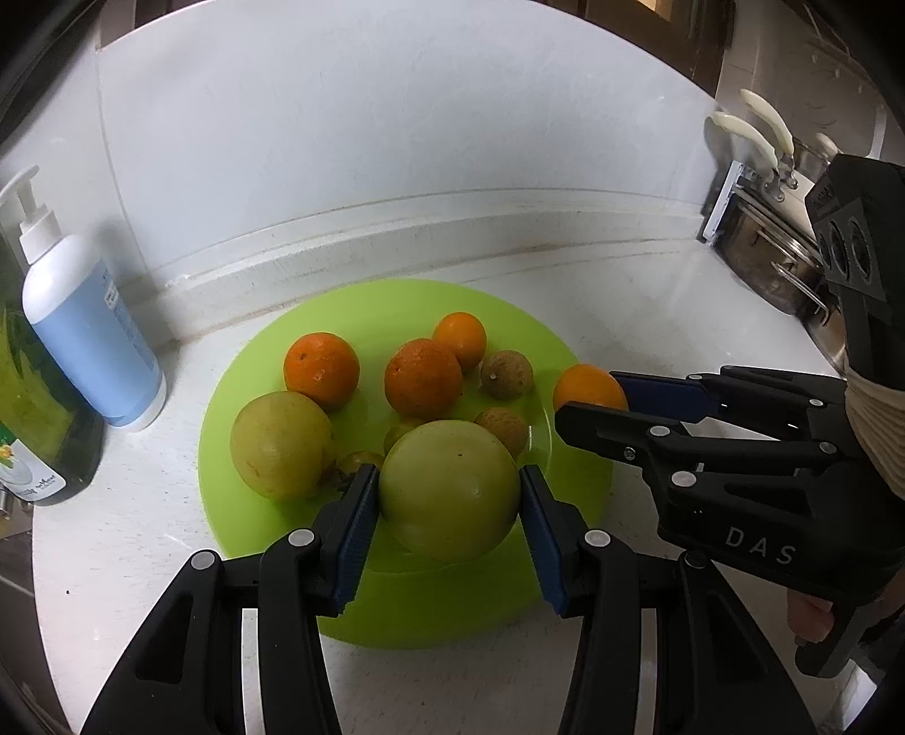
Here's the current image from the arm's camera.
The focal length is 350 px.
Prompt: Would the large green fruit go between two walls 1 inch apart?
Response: no

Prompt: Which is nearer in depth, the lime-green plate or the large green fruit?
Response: The large green fruit, it seems.

